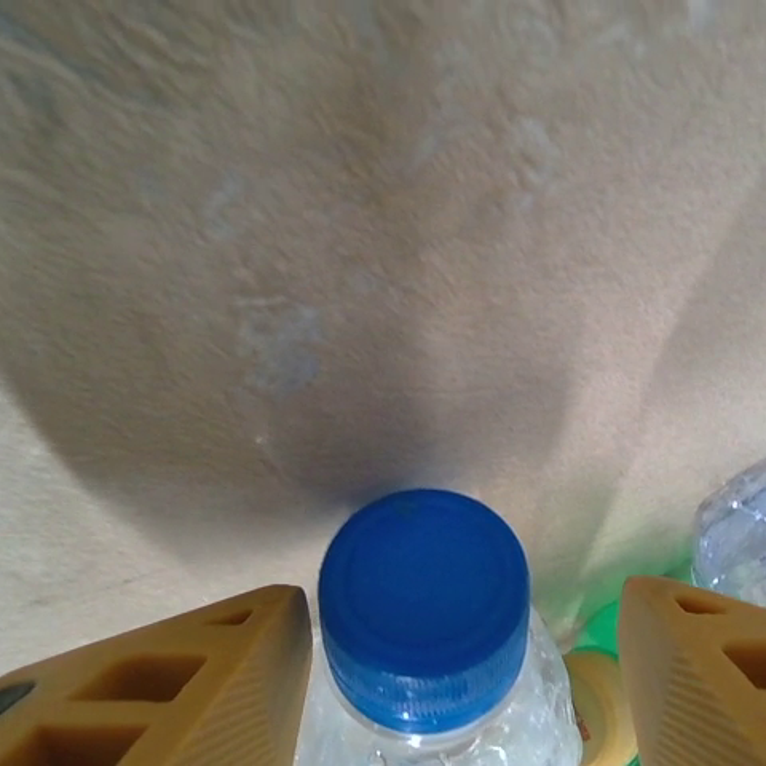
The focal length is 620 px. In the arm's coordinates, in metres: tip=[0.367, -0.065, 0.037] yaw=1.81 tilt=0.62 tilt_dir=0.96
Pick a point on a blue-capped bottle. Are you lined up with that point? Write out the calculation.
Blue-capped bottle: pixel (425, 607)
Spot straight below the gripper: (458, 606)
Gap right in the image: about -0.006 m
Gap up in the image: about 0.013 m
Image right, in the arm's axes = (cos(yaw), sin(yaw)) = (cos(1.81), sin(1.81)) = (-0.237, 0.972)
Image up, in the arm's axes = (-sin(yaw), cos(yaw)) = (-0.972, -0.237)
Move = gap right * image right + gap up * image up = -0.006 * (-0.237, 0.972) + 0.013 * (-0.972, -0.237) = (-0.011, -0.009) m
New position = tip + move = (0.367, -0.065) + (-0.011, -0.009) = (0.356, -0.074) m
Length of the move = sqrt((-0.011)^2 + (-0.009)^2) = 0.014 m
Lined up (within 0.02 m)? 0.014 < 0.02, so yes
